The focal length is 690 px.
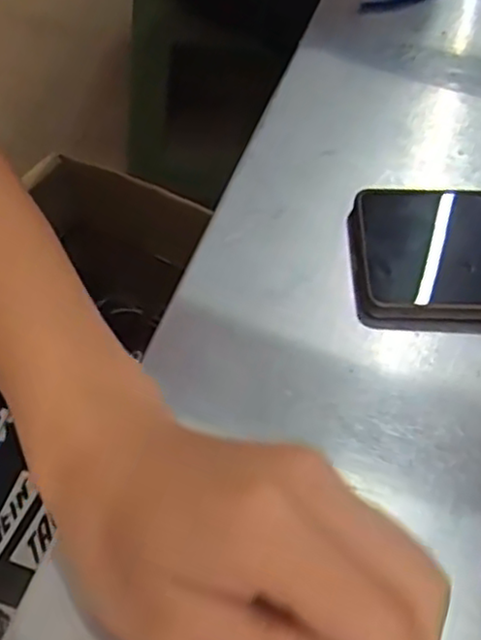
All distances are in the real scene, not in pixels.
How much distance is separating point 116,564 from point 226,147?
1.130 meters

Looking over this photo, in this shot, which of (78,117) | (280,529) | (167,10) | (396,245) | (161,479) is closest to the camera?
(280,529)

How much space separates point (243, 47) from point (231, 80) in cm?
10.7

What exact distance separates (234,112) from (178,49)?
0.460ft

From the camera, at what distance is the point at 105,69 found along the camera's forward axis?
6.350 feet

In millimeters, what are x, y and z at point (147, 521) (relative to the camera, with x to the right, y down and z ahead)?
(-27, 59, 205)

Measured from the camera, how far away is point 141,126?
1.367m

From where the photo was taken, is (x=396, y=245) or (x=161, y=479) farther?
(x=396, y=245)

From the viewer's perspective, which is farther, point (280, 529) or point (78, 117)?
point (78, 117)

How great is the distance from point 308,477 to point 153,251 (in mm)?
797

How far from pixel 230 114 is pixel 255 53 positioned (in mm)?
186

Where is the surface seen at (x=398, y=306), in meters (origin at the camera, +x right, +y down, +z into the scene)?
(0.076, -0.007, 0.334)

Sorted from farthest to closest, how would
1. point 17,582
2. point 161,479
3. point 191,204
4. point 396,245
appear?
point 191,204 > point 17,582 > point 396,245 > point 161,479

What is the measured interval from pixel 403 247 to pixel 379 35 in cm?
25.7

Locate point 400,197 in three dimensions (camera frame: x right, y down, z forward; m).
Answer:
(0.087, -0.067, 0.372)

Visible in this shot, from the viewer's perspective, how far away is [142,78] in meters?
1.226

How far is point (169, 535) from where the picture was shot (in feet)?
0.652

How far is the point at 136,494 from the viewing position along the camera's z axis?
0.213m

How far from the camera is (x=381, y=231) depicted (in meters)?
0.354

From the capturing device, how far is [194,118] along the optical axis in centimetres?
124.3

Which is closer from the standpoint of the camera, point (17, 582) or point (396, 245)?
point (396, 245)

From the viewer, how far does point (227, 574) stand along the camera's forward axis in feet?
0.642

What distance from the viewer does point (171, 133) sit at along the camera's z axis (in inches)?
52.36
